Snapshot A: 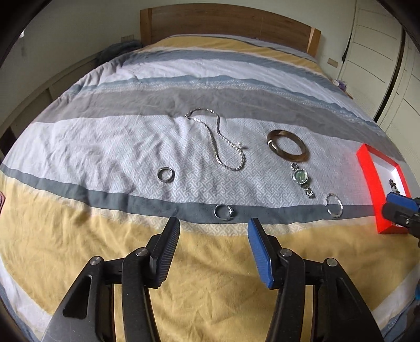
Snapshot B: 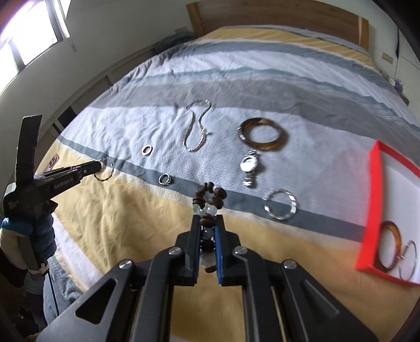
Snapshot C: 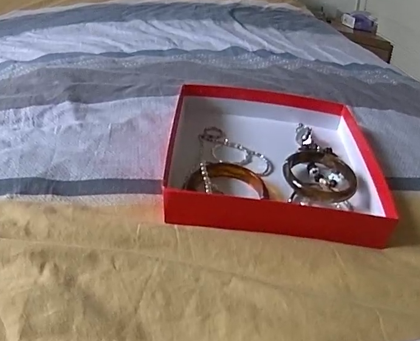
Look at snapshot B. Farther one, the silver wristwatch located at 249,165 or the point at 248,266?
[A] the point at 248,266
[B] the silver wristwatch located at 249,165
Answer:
B
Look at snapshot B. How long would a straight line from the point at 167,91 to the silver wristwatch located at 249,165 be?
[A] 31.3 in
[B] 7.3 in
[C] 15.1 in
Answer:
C
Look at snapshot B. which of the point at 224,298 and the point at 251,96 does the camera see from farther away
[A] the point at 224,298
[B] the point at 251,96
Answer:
B
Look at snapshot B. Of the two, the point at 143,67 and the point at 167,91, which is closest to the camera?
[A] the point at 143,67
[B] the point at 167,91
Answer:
B
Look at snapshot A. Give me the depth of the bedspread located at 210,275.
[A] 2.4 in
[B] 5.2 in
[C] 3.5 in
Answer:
B
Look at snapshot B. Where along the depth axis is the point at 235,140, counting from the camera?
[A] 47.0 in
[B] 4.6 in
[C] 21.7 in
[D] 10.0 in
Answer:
D
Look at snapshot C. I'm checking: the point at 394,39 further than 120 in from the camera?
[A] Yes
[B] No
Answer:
B
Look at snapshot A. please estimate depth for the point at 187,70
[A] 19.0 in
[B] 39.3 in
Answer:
A
